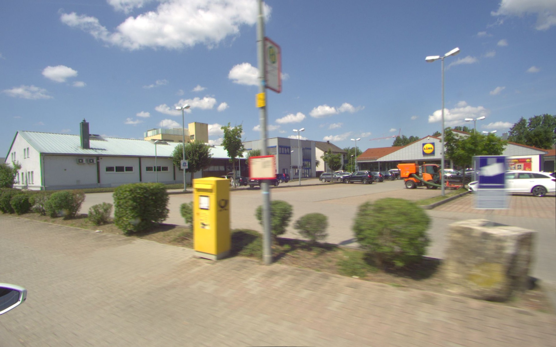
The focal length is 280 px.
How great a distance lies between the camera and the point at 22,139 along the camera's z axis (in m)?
35.6

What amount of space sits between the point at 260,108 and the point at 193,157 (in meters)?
36.7

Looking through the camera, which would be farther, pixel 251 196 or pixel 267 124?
pixel 251 196

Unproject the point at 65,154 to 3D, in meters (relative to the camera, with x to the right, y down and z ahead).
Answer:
(-23.49, -2.62, 31.36)

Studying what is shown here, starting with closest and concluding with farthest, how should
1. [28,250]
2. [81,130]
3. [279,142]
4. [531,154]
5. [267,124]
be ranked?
[267,124]
[28,250]
[81,130]
[531,154]
[279,142]

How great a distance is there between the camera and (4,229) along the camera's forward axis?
8.69 m

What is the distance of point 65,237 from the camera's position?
7.19m

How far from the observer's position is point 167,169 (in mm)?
42824

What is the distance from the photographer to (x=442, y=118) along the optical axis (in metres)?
15.0

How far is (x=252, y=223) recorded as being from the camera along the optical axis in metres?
8.59

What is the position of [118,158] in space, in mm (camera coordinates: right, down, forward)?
(-20346, -2507, 36105)

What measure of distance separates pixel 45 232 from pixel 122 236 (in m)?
2.93

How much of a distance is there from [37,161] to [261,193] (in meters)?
27.3

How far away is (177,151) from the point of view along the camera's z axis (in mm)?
40171

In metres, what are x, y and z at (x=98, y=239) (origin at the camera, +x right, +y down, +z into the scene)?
(-4.29, 1.40, 6.78)

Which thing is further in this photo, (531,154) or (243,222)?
(531,154)

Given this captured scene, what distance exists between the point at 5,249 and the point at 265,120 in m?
6.54

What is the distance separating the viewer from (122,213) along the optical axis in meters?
6.79

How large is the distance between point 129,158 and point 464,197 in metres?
36.8

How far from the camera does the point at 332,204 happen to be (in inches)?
531

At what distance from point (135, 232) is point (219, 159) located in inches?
1670

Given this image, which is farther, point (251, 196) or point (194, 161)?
point (194, 161)

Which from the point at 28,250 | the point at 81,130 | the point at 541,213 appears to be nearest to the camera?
the point at 28,250
